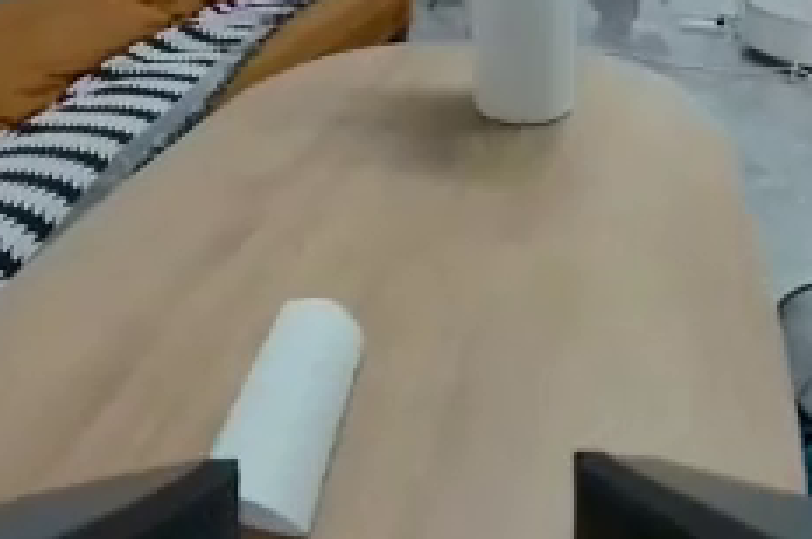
**Tell me how wide the trash is. [meters]**
0.045 m.

**In terms of distance to the camera, which is greater: the orange sofa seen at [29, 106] or the trash?**
The orange sofa.

**If you measured straight from the trash seen at [295, 414] to the orange sofa with a ruler, what would you get, in meters?**
0.889 m.

